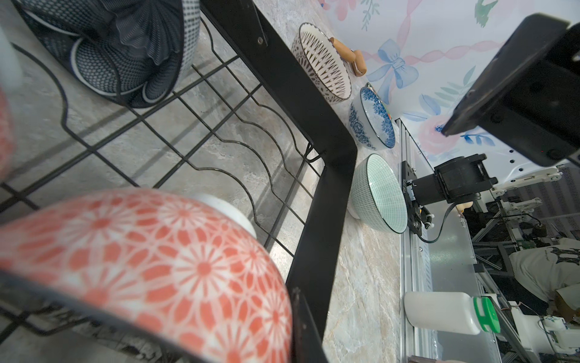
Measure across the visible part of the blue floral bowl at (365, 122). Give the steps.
Physical span ≈ 9.5 cm
Edge pixels: (358, 96), (383, 148)
Apparent span = √((383 - 358)² + (148 - 96)²) = 58 px
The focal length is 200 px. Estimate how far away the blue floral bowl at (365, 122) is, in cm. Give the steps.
Distance from the camera = focal length × physical span / apparent span = 200 × 9.5 / 58 = 32.8 cm
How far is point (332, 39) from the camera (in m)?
0.457
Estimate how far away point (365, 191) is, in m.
0.261
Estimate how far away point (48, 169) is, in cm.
11.5
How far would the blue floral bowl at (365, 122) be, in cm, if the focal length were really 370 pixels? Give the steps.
Distance from the camera = focal length × physical span / apparent span = 370 × 9.5 / 58 = 60.6 cm
